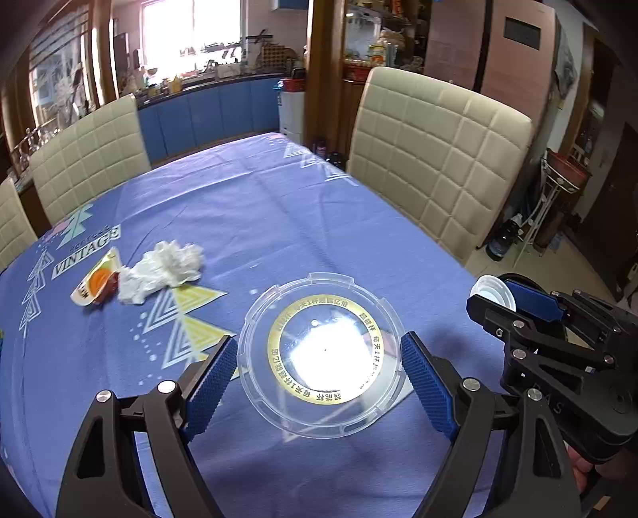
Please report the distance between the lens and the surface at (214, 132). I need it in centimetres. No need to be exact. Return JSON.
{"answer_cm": 241}
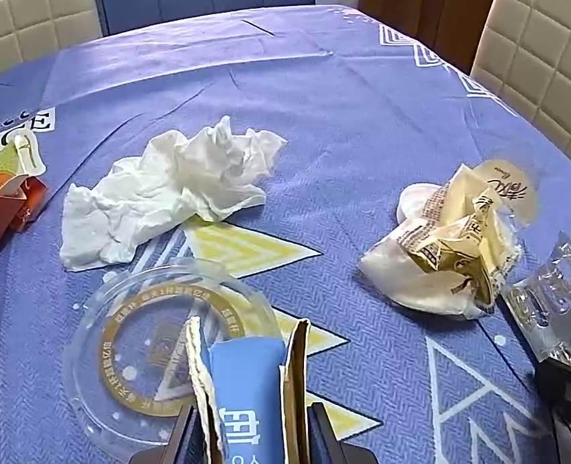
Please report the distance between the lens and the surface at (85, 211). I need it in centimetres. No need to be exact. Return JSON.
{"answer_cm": 18}
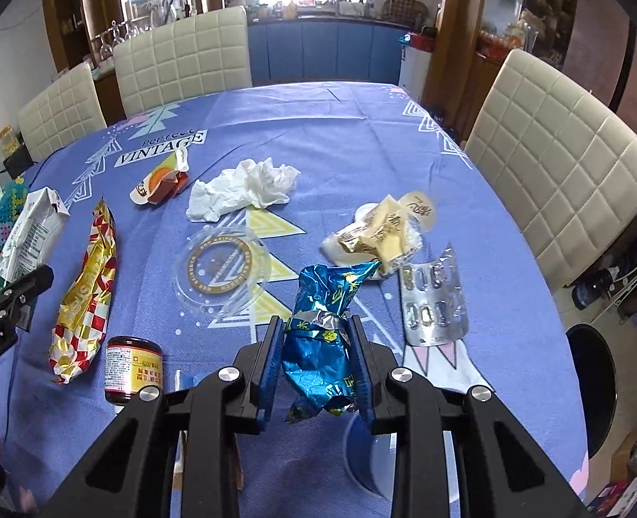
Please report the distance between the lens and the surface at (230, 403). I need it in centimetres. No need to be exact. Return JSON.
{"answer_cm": 7}
